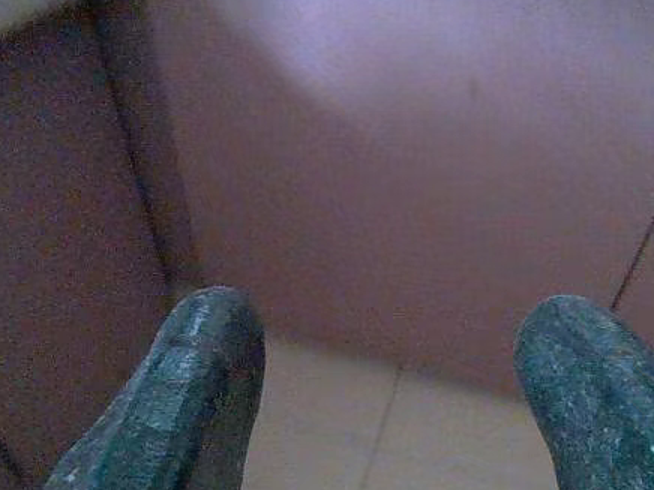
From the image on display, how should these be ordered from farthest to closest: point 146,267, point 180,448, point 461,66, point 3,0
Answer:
point 146,267 > point 461,66 > point 3,0 > point 180,448

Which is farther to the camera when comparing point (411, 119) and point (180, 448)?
point (411, 119)

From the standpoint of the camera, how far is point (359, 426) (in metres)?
0.90

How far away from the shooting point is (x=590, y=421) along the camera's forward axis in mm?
76

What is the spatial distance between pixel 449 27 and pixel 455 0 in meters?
0.03

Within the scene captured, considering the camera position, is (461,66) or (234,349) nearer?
(234,349)

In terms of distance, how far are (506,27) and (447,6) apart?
5.8cm

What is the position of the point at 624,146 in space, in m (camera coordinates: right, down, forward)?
(0.298, -0.099, 0.599)

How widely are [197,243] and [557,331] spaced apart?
885 mm

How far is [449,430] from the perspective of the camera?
881mm

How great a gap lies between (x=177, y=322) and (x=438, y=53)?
574mm

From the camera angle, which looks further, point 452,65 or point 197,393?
point 452,65

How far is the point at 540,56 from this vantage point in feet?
1.88

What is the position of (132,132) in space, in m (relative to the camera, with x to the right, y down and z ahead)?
(-0.263, -0.152, 0.839)

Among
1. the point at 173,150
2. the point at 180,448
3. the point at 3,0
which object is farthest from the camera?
the point at 173,150

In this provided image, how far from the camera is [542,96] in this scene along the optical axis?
23.50 inches

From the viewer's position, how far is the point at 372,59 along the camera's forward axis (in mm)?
637

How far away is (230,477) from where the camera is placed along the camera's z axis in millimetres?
79

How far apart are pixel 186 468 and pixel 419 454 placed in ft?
2.81

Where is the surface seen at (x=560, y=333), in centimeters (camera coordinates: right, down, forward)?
(3.6, 1.3, 9.0)

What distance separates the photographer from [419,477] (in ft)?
2.74

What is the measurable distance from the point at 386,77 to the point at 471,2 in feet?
0.39

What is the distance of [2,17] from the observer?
0.54 m
